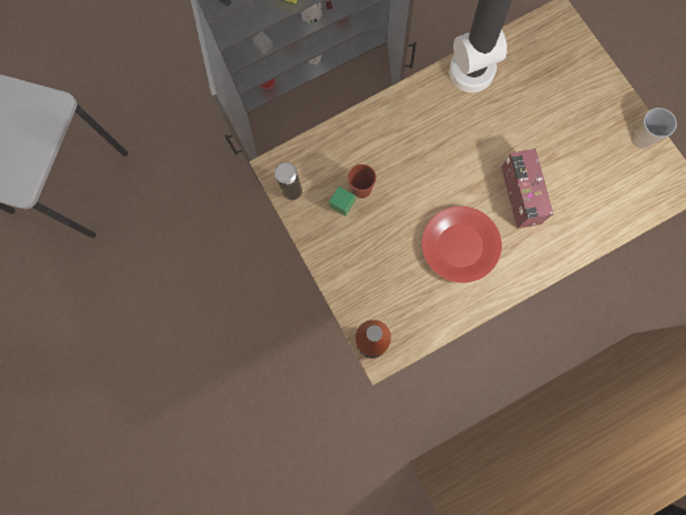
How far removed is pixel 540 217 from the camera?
4.267ft

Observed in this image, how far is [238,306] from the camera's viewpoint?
219.9 centimetres

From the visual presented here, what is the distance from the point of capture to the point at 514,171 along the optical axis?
4.340 ft

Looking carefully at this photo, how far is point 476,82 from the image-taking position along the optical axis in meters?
1.43

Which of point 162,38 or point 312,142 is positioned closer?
point 312,142

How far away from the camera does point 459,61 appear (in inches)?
54.92

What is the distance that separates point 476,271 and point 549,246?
199 millimetres

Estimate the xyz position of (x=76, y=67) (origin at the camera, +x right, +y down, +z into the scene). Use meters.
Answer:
(-1.198, -0.853, 2.463)

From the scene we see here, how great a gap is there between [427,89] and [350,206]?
39.1 cm

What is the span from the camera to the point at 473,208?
4.506 feet

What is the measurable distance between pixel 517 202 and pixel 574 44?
0.50 m

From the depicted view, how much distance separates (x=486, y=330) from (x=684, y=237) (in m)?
0.88

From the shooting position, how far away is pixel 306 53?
2.26 m

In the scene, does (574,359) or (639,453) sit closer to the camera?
(639,453)

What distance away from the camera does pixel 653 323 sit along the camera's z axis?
212.4 centimetres

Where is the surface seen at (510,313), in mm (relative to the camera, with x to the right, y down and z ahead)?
(664, 222, 2153)
